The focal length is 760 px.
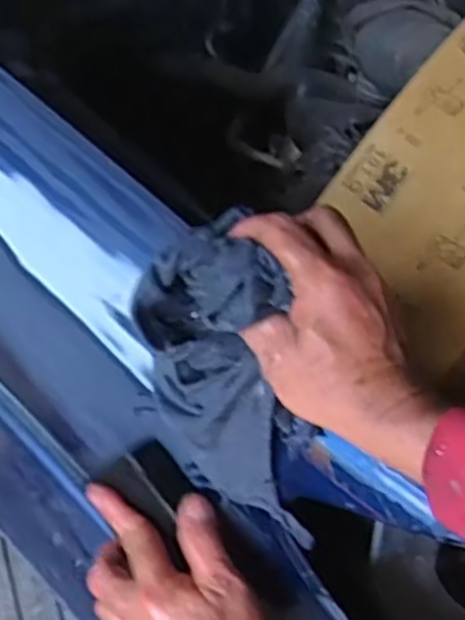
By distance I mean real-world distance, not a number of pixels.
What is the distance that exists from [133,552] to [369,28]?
23.26 inches

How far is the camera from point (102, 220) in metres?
0.520

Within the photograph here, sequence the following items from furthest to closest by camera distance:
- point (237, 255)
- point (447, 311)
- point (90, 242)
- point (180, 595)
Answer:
1. point (447, 311)
2. point (90, 242)
3. point (180, 595)
4. point (237, 255)

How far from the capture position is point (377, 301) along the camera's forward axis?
40.1cm

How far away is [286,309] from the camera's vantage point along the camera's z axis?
407 millimetres

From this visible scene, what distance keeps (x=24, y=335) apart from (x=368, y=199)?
0.939ft

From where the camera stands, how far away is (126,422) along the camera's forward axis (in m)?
0.552

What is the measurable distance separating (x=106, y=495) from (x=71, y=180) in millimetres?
213

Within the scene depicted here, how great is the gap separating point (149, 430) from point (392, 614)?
276 millimetres

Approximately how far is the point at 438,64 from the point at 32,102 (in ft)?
1.070

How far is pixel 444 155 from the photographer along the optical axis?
61.3cm

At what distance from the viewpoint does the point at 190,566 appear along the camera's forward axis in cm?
48.8

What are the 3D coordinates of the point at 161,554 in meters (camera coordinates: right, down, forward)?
(-0.045, 0.160, 0.500)

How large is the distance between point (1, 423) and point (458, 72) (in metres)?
0.476

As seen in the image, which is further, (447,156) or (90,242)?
(447,156)

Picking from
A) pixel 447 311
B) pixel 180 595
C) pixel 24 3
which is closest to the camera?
pixel 180 595

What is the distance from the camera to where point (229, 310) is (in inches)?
16.32

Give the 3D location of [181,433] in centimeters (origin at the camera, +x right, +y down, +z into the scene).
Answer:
(-3.1, 7.8, 48.4)

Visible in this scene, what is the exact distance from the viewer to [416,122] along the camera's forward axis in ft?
2.052

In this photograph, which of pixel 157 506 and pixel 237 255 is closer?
pixel 237 255

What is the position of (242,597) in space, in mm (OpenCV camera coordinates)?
(7, 179, 471)

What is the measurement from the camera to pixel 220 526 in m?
0.524

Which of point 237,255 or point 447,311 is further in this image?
point 447,311
